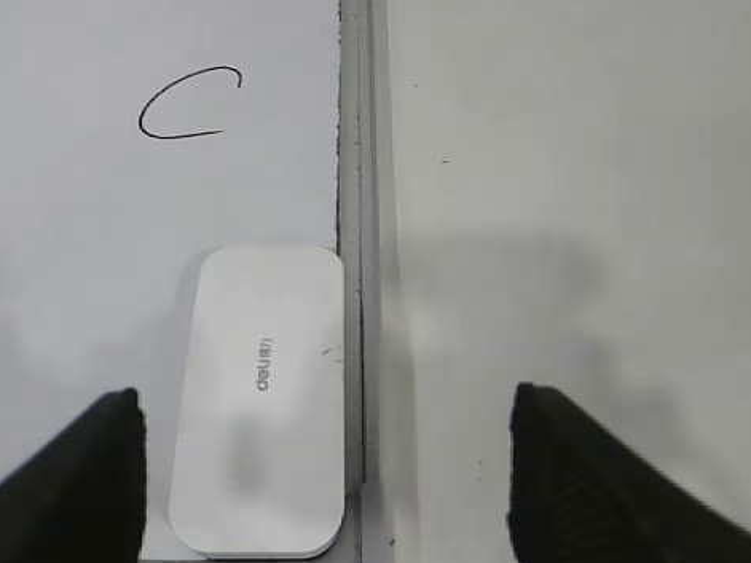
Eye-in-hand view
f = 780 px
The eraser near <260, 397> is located 7 inches from the end effector's fingertips.
